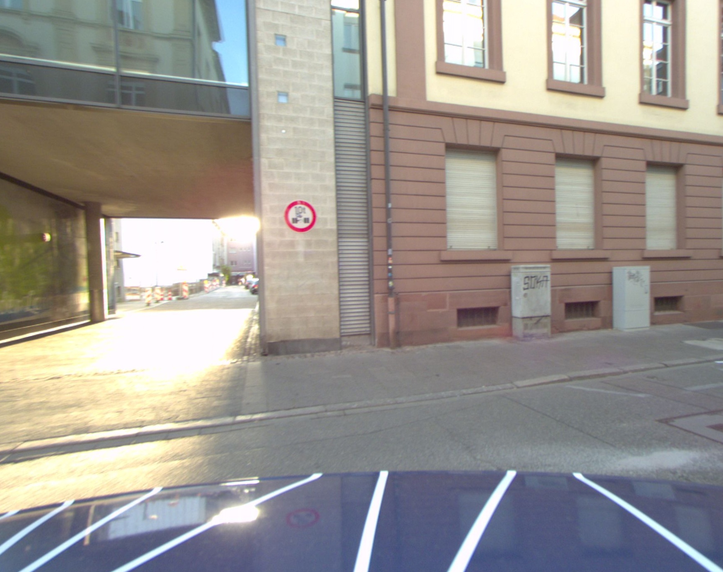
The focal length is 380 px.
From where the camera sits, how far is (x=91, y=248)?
13.8 metres

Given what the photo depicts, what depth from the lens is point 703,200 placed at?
29.5ft

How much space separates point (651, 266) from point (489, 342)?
15.6 ft

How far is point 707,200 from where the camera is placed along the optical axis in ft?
29.5

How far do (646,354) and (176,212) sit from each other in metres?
15.9

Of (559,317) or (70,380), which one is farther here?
(559,317)

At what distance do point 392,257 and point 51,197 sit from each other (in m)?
11.8

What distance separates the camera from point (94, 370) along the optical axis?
691 cm

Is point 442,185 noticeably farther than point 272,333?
Yes

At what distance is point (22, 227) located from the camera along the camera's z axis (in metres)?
11.1

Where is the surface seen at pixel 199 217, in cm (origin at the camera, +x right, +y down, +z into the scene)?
(-697, -299, 1695)

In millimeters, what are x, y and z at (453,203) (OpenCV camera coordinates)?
(1942, -1696, 7629)

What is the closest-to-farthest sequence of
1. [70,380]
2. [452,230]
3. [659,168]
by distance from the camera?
[70,380] → [452,230] → [659,168]

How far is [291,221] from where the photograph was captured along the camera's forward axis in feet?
22.0

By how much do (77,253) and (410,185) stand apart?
12.9 m

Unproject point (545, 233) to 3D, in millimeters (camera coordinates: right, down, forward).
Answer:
(4039, -1142, 7921)

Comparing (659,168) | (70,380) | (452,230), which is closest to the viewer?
(70,380)

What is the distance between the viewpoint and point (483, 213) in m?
7.76

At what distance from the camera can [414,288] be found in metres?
7.25

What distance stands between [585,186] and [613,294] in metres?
2.56

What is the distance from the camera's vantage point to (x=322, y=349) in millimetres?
6917

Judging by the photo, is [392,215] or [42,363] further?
[42,363]

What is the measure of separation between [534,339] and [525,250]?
1.87 meters
